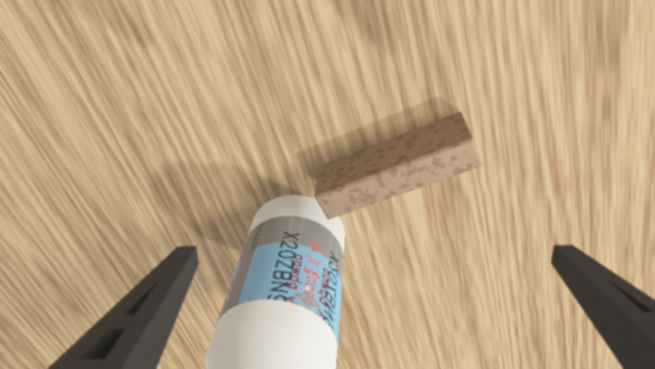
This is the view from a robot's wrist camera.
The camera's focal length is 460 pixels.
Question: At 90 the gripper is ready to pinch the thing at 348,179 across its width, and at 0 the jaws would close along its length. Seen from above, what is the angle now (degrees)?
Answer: 26°.

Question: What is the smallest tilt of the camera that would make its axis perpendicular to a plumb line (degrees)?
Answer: 57°.

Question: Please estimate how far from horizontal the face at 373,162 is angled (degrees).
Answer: 90°.

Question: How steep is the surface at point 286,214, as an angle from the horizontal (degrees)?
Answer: 89°.

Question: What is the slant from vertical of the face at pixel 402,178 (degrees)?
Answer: 90°.

